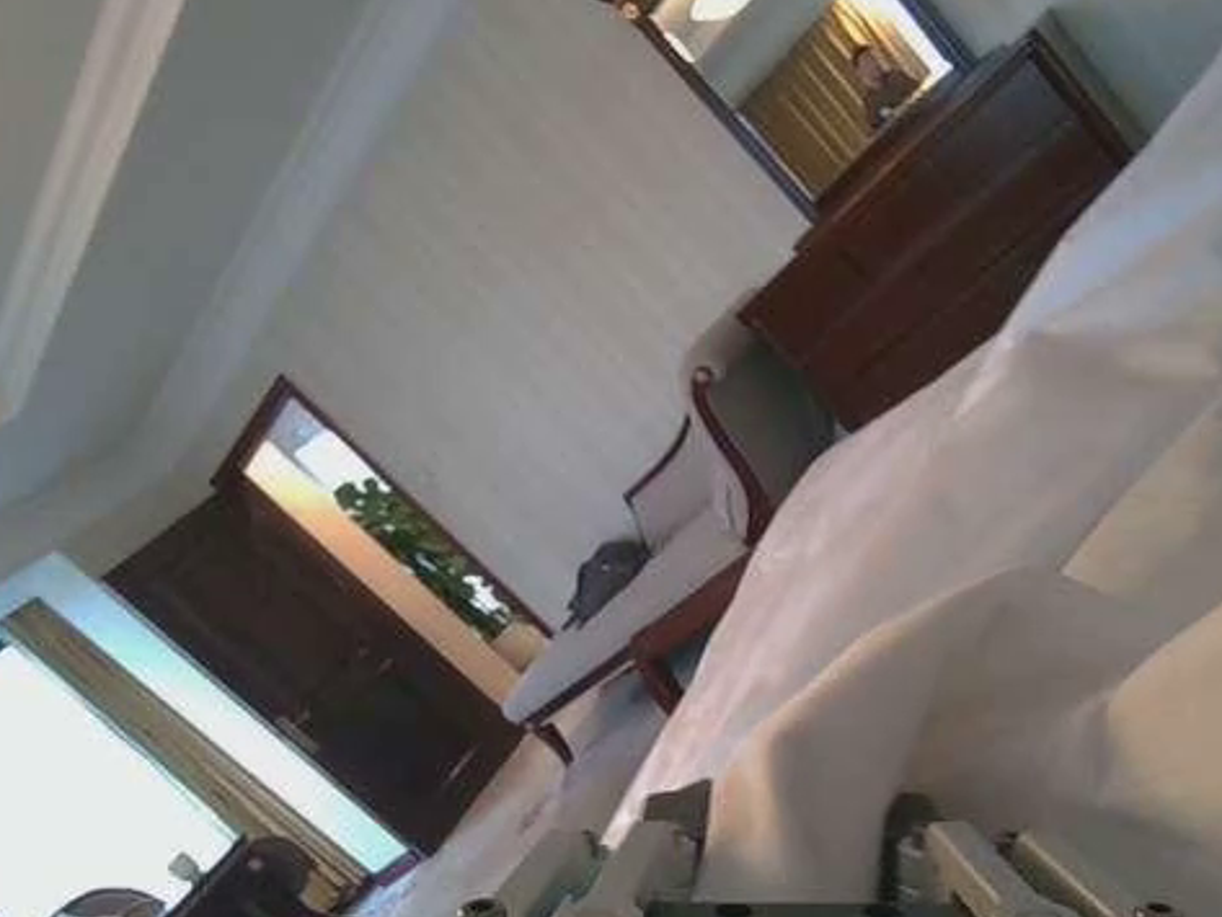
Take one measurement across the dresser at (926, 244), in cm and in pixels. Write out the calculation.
True span ≈ 108.3 cm
Opposite edges: (802, 369), (1092, 78)
Span in the image = √((1092 - 802)² + (369 - 78)²) = 411 px
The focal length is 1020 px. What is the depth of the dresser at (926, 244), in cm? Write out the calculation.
Depth = focal length × true span / span in the image = 1020 × 108.3 / 411 = 268.8 cm
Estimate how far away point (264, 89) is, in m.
3.14
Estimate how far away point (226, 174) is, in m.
3.38
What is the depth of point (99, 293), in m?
3.33
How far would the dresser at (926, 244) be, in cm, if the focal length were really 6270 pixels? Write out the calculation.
Depth = focal length × true span / span in the image = 6270 × 108.3 / 411 = 1652.2 cm
